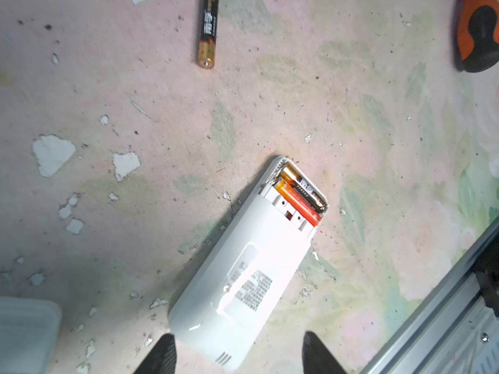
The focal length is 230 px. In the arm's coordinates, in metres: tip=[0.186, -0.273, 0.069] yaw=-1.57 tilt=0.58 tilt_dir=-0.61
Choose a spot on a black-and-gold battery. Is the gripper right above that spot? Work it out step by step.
Black-and-gold battery: at (209, 8)
Where the gripper would land: (206, 302)
Error right in the picture ≈ 0.003 m
Error up in the picture ≈ 0.164 m
Picture right, in the arm's axes = (cos(yaw), sin(yaw)) = (cos(-1.57), sin(-1.57)) = (0.001, -1.000)
Picture up, in the arm's axes = (-sin(yaw), cos(yaw)) = (1.000, 0.001)
Move = error right × picture right + error up × picture up = 0.003 × (0.001, -1.000) + 0.164 × (1.000, 0.001) = (0.164, -0.003) m
Target = tip + move = (0.186, -0.273) + (0.164, -0.003) = (0.350, -0.276) m
Length of the move = √(0.164² + (-0.003)²) = 0.164 m
Lined up (within 0.02 m)? 0.164 ≥ 0.02, so no
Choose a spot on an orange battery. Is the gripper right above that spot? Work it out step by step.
Orange battery: at (283, 188)
Where the gripper would land: (206, 302)
Error right in the picture ≈ 0.053 m
Error up in the picture ≈ 0.063 m
Picture right, in the arm's axes = (cos(yaw), sin(yaw)) = (cos(-1.57), sin(-1.57)) = (0.001, -1.000)
Picture up, in the arm's axes = (-sin(yaw), cos(yaw)) = (1.000, 0.001)
Move = error right × picture right + error up × picture up = 0.053 × (0.001, -1.000) + 0.063 × (1.000, 0.001) = (0.063, -0.053) m
Target = tip + move = (0.186, -0.273) + (0.063, -0.053) = (0.249, -0.326) m
Length of the move = √(0.063² + (-0.053)²) = 0.082 m
Lined up (within 0.02 m)? 0.082 ≥ 0.02, so no
